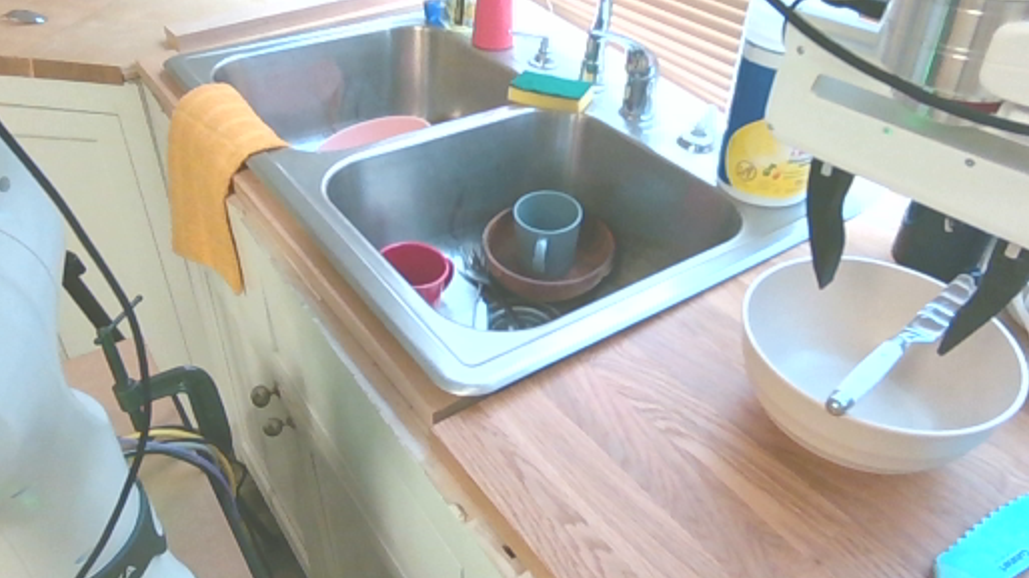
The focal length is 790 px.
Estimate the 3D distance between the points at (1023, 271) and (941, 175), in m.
0.06
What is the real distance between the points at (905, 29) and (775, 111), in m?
0.11
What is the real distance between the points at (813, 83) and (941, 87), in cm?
9.1
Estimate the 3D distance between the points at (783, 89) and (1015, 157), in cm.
12.9
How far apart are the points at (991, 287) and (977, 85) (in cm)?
12.4
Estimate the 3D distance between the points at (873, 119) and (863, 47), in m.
0.04
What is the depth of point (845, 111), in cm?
44.0
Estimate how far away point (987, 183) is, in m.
0.39
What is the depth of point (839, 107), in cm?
44.3
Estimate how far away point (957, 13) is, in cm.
34.6
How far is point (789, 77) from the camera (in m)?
0.46
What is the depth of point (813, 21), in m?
0.45
